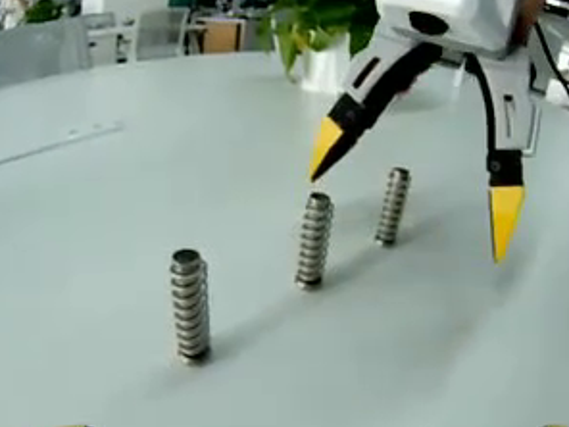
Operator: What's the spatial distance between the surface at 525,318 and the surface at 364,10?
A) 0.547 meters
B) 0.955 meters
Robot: A)
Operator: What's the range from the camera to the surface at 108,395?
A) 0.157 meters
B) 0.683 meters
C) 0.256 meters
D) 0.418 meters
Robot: A)
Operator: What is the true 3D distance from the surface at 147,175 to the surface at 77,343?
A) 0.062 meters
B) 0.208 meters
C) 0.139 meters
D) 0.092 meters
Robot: B)
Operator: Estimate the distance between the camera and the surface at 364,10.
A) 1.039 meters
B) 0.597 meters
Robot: B)
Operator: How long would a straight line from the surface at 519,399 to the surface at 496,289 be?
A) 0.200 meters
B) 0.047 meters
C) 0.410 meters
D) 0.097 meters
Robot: D)
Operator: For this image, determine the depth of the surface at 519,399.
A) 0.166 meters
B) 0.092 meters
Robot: A)
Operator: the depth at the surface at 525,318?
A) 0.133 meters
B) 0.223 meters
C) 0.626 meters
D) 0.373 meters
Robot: B)
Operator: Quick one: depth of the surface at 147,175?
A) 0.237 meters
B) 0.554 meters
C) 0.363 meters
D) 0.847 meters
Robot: C)
